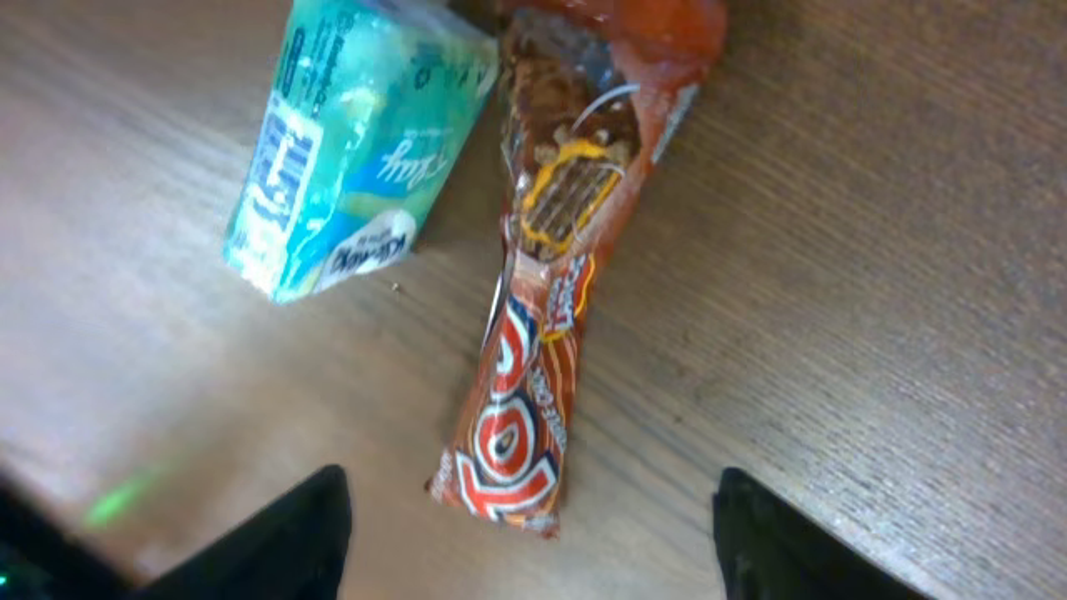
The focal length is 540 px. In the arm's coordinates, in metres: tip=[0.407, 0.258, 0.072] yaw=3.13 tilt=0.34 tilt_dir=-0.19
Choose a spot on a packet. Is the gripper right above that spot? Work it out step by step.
Packet: pixel (387, 65)
Going straight down, the gripper lands at: (616, 323)
Gap right in the image ≈ -0.042 m
Gap up in the image ≈ 0.072 m
Image right, in the arm's axes = (cos(yaw), sin(yaw)) = (cos(3.13), sin(3.13)) = (-1.000, 0.012)
Image up, in the arm's axes = (-sin(yaw), cos(yaw)) = (-0.012, -1.000)
Move = gap right * image right + gap up * image up = -0.042 * (-1.000, 0.012) + 0.072 * (-0.012, -1.000) = (0.041, -0.073) m
Goal = tip + move = (0.407, 0.258) + (0.041, -0.073) = (0.448, 0.185) m
Distance to move = sqrt(0.041^2 + (-0.073)^2) = 0.084 m
Lined up (within 0.02 m)? 0.084 >= 0.02, so no
